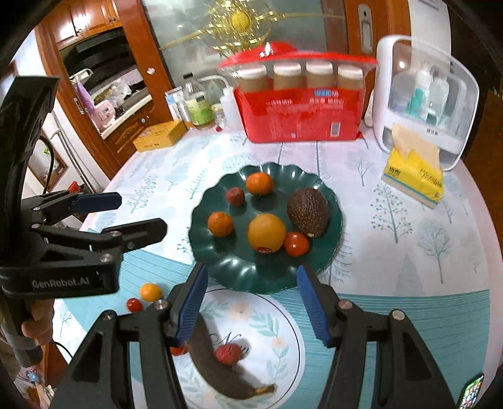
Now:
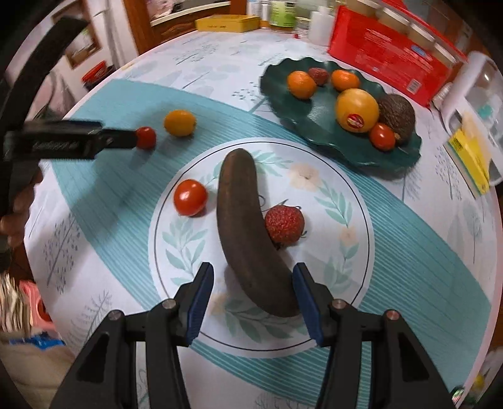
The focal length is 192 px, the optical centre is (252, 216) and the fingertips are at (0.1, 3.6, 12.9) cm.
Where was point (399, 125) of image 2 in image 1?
[308, 227]
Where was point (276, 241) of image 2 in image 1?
[226, 364]
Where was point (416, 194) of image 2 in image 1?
[345, 273]
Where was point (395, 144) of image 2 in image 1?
[311, 243]
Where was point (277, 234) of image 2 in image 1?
[224, 362]
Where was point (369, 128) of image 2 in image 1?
[280, 245]
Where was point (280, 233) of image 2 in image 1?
[226, 361]
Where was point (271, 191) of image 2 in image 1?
[220, 329]
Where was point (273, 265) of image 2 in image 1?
[228, 381]
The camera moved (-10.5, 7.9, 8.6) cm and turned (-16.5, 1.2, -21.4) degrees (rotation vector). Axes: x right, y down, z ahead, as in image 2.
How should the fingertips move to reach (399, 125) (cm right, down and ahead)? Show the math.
Same point in image 1: (308, 227)
Lens distortion: too large to triangulate
Depth ≈ 16.2 cm
Right of the camera ≈ 17.9 cm
Down from the camera ≈ -11.1 cm
Offset = (right, down, depth) - fingertips = (17.9, -11.1, 16.2) - (0.1, 3.6, 12.9) = (17.8, -14.7, 3.3) cm
If I closed now, would that point be between the fingertips? no
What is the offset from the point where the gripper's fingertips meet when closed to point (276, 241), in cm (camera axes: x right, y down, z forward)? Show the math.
Same point in image 1: (226, 364)
Lens distortion: too large to triangulate
Depth ≈ 13.6 cm
Right of the camera = (x - centre x) * depth / focal length = (276 - 252) * 13.6 / 192 = 1.7 cm
Down from the camera = (y - centre y) * depth / focal length = (241 - 216) * 13.6 / 192 = 1.8 cm
Offset = (right, down, depth) - fingertips = (1.7, 1.8, 13.6) - (0.1, 3.6, 12.9) = (1.6, -1.8, 0.7) cm
If I closed now, would that point be between the fingertips? maybe
